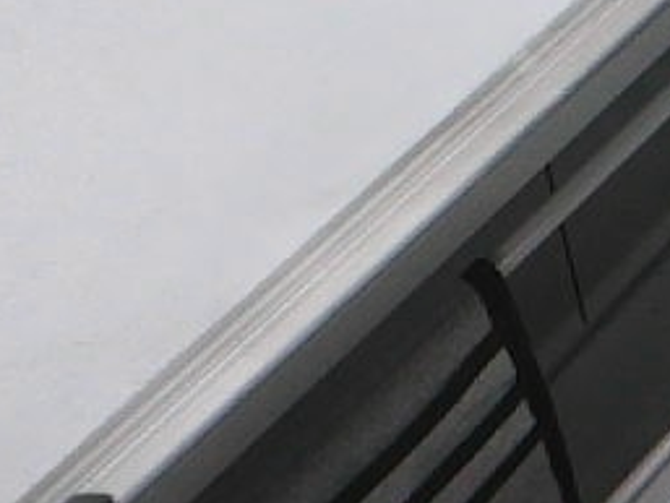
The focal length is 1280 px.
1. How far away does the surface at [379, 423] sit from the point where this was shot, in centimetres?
About 45.1 centimetres.
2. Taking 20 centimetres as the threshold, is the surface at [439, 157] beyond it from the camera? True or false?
true
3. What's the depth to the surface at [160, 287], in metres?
Looks like 0.325 metres.
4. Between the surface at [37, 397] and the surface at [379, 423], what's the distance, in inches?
It's about 6.4 inches.
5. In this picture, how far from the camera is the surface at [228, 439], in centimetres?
Estimated at 34.4 centimetres.
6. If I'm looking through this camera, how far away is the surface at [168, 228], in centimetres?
Looks like 32.4 centimetres.
